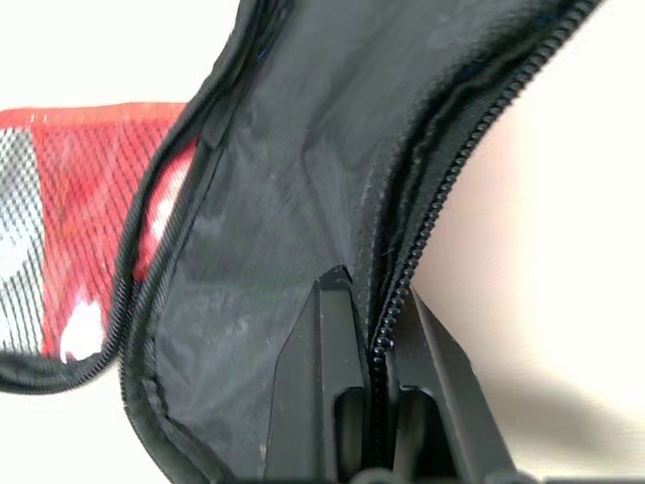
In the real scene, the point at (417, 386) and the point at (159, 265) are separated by 128 millimetres, point to point.
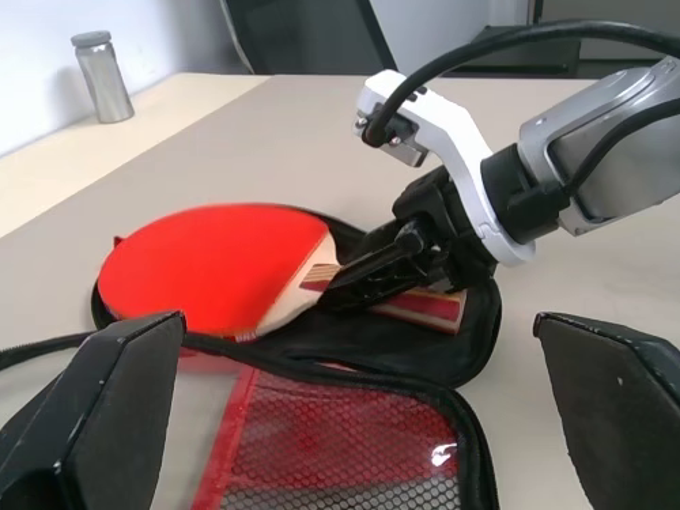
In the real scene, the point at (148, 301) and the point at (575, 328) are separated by 288 millimetres, point to point.
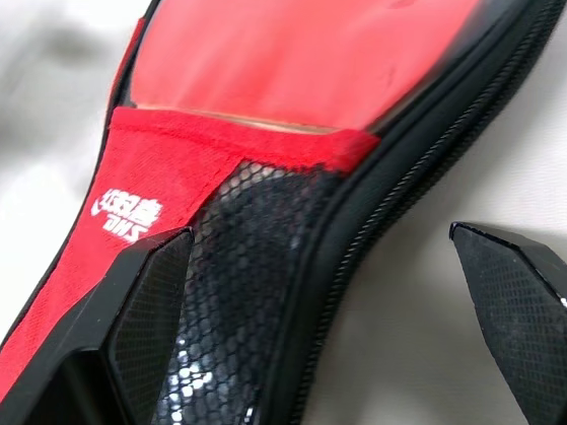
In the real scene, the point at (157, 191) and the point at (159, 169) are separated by 7 millimetres, point to point.
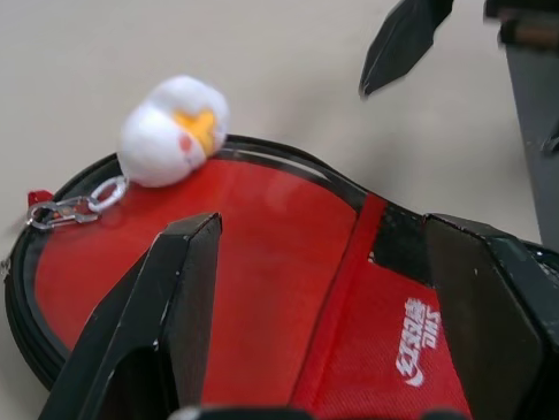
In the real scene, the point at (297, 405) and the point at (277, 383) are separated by 11 millimetres, point to point.
